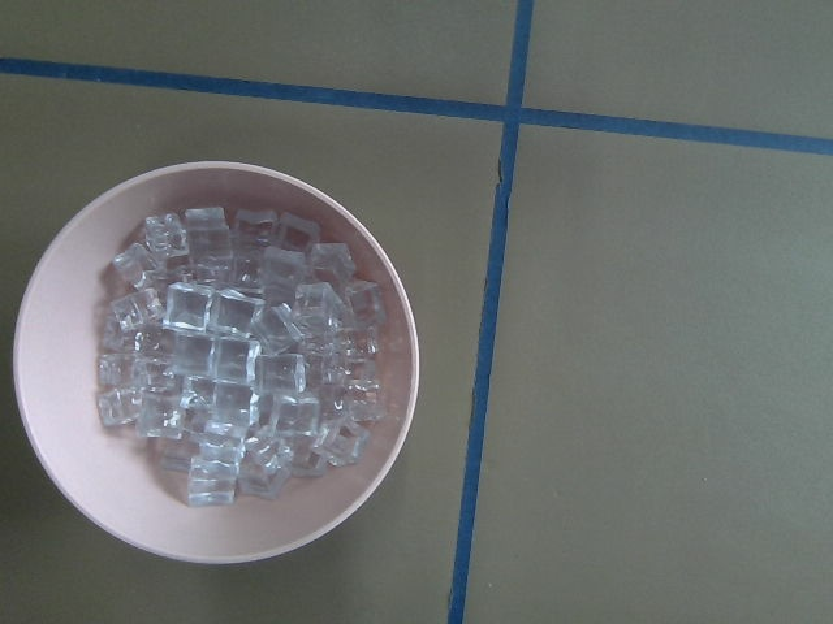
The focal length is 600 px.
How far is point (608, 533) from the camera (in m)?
0.401
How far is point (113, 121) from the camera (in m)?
0.391
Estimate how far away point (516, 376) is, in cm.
39.7
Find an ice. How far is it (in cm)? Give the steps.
Position in the image: (134, 265)
Endpoints: (125, 251), (150, 284)
Size in pixels = √((150 − 125)² + (284 − 251)²) = 41 px
Actual size ≈ 2.3 cm
Distance = focal length × actual size ÷ size in pixels = 600 × 2.3 ÷ 41 = 33.7 cm
